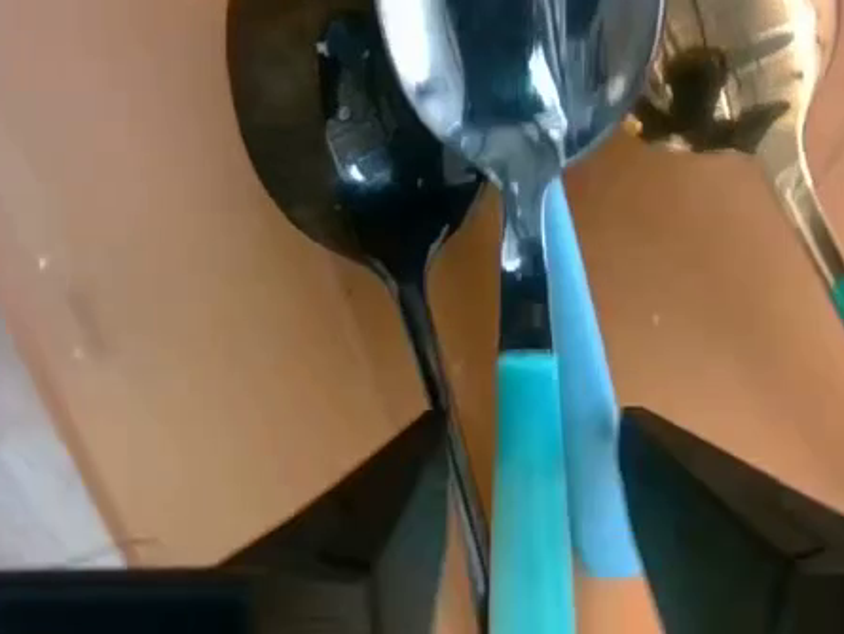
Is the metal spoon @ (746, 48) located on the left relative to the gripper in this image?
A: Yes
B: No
B
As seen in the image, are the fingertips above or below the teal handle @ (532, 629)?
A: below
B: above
B
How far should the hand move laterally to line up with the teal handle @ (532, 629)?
0.4 cm to the left.
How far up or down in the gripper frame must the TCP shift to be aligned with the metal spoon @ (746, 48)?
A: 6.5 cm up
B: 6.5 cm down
A
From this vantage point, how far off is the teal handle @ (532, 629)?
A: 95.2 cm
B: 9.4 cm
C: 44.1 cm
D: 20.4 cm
B
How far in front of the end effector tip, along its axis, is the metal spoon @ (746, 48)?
1.5 cm.
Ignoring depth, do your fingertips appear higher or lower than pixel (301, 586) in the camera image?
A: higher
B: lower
A
